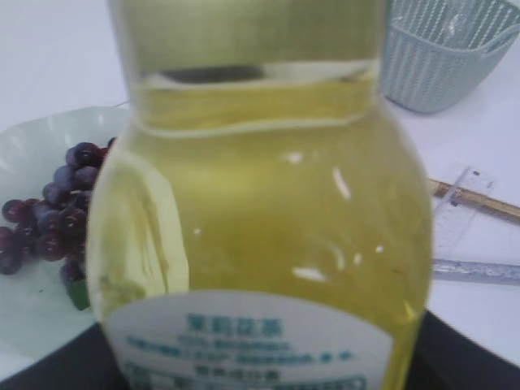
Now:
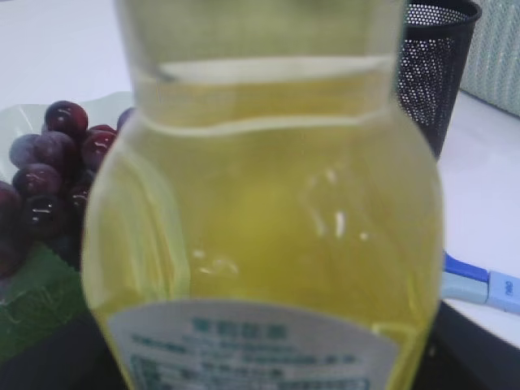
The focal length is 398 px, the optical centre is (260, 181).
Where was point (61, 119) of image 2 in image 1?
[85, 155]
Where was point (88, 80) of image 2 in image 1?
[34, 73]
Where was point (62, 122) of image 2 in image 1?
[87, 157]
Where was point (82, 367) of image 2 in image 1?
on the gripper
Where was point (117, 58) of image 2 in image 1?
[51, 45]
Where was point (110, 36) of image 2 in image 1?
[33, 15]
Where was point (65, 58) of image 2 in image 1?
out of view
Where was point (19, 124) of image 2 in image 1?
[20, 143]
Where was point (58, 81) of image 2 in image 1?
[6, 76]
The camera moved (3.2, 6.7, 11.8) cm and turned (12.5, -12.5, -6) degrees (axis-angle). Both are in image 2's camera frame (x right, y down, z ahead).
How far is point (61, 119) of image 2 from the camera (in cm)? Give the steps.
Match in image 1: (85, 155)
Lens distortion: small
Without the rotation = (85, 155) rotated by (-12.5, 12.5, 6) degrees = (179, 229)
Parallax in x = 179 - 61 = 118 px
Pixels from centre = 179 - 260 = -81 px
Depth = (focal length * move right - pixels from centre * move ahead) / parallax = (398 * 3.2 - (-81) * 11.8) / 118 = (1273.6 - (-955.8)) / 118 = 2229.4 / 118 = 18.9 cm
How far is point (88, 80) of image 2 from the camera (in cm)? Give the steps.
Match in image 1: (34, 73)
Lens distortion: small
Without the rotation = (34, 73) rotated by (-12.5, 12.5, 6) degrees = (150, 152)
Parallax in y = 152 - 80 = 72 px
Pixels from centre = 152 - 181 = -29 px
Depth = (focal length * move down - pixels from centre * move ahead) / parallax = (398 * 6.7 - (-29) * 11.8) / 72 = (2666.6 - (-342.2)) / 72 = 3008.8 / 72 = 41.8 cm
